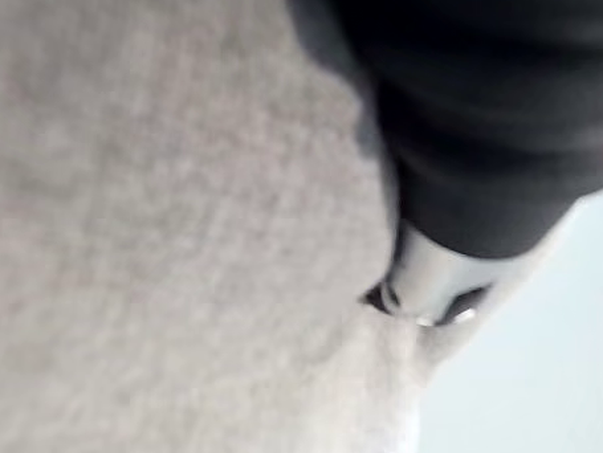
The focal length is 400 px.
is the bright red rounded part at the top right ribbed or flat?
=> it's black, not red, and looks ribbed
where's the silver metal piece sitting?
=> It's at the end of the dark rounded part, next to the fabric-like surface.
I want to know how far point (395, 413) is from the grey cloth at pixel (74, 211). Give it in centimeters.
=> 9.3 cm
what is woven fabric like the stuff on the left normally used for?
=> covering or upholstering things
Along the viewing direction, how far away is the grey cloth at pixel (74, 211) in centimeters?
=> 4.9 cm
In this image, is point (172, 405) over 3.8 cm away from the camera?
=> yes
